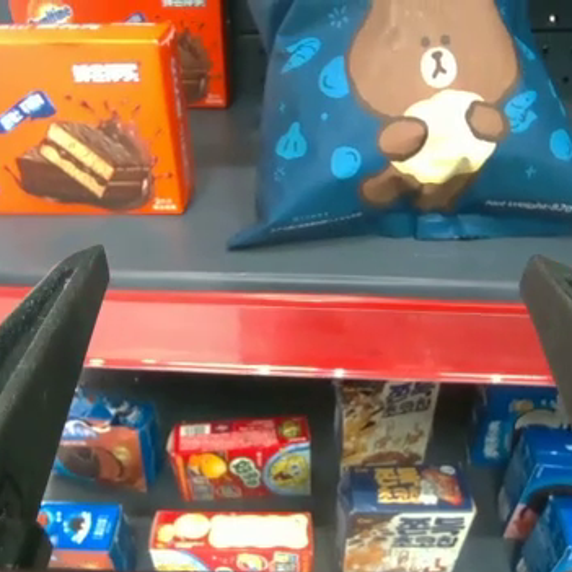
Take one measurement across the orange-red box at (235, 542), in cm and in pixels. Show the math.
Physical span ≈ 15.5 cm
Edges: (150, 541), (312, 544)
Span in the image = √((312 - 150)² + (544 - 541)²) = 162 px
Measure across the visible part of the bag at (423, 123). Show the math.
Physical span ≈ 15.5 cm
Edges: (263, 123), (567, 123)
Span in the image = 567 - 263 = 304 px
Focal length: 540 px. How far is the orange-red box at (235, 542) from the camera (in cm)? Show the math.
Depth = focal length · physical span / span in the image = 540 · 15.5 / 162 = 51.7 cm
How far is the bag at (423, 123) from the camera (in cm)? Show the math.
Depth = focal length · physical span / span in the image = 540 · 15.5 / 304 = 27.5 cm
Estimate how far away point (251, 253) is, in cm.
29.6
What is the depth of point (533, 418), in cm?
59.4
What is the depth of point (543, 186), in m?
0.274
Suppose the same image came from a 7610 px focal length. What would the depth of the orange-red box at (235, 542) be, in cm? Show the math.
Depth = focal length · physical span / span in the image = 7610 · 15.5 / 162 = 728.1 cm
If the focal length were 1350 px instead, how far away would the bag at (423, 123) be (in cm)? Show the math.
Depth = focal length · physical span / span in the image = 1350 · 15.5 / 304 = 68.8 cm
